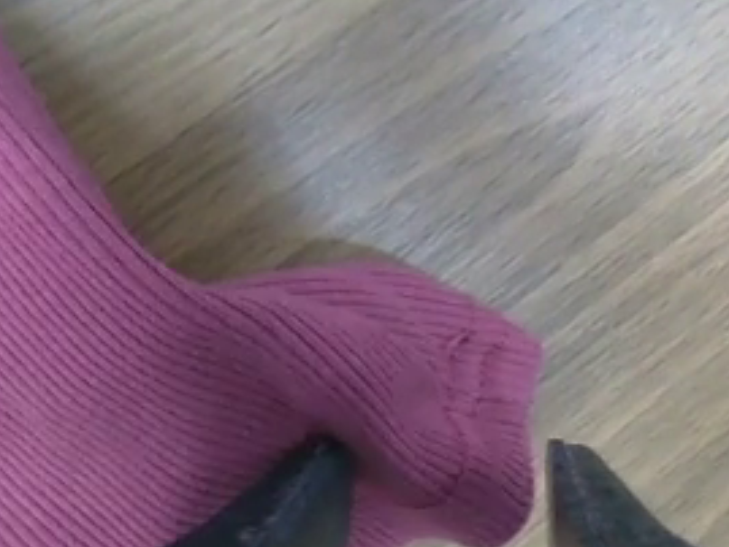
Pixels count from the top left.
Operator: Give me the depth of the spot at pixel (245,350). Report lengths in m.
Robot: 0.141
Operator: Let me check the distance from the spot at pixel (218,207) to the spot at pixel (505,250). Report lengths in m.
Robot: 0.044
Operator: How far back from the lens is the spot at pixel (139,404), in m?
Robot: 0.146
